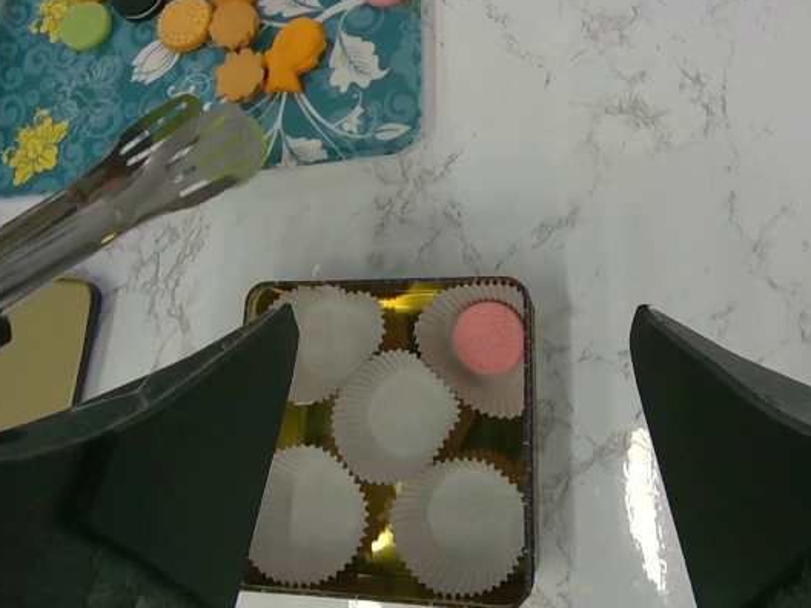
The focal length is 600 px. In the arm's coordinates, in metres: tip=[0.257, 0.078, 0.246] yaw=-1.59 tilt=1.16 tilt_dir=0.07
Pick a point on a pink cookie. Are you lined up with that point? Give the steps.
Pink cookie: pixel (489, 332)
Spot straight below the gripper: (531, 377)
Error right in the image ~ -0.028 m
Error up in the image ~ 0.029 m
Image right, in the arm's axes = (cos(yaw), sin(yaw)) = (cos(-1.59), sin(-1.59)) = (-0.019, -1.000)
Image up, in the arm's axes = (-sin(yaw), cos(yaw)) = (1.000, -0.019)
Move = error right * image right + error up * image up = -0.028 * (-0.019, -1.000) + 0.029 * (1.000, -0.019) = (0.030, 0.027) m
New position = tip + move = (0.257, 0.078) + (0.030, 0.027) = (0.287, 0.105) m
Distance to move = sqrt(0.030**2 + 0.027**2) = 0.040 m
Lined up (within 0.02 m)? 0.040 >= 0.02, so no
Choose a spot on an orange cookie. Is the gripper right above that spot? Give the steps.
Orange cookie: pixel (185, 20)
Spot straight below the gripper: (531, 377)
Error right in the image ~ -0.264 m
Error up in the image ~ 0.282 m
Image right, in the arm's axes = (cos(yaw), sin(yaw)) = (cos(-1.59), sin(-1.59)) = (-0.019, -1.000)
Image up, in the arm's axes = (-sin(yaw), cos(yaw)) = (1.000, -0.019)
Move = error right * image right + error up * image up = -0.264 * (-0.019, -1.000) + 0.282 * (1.000, -0.019) = (0.287, 0.259) m
New position = tip + move = (0.257, 0.078) + (0.287, 0.259) = (0.544, 0.337) m
Distance to move = sqrt(0.287**2 + 0.259**2) = 0.387 m
Lined up (within 0.02 m)? 0.387 >= 0.02, so no
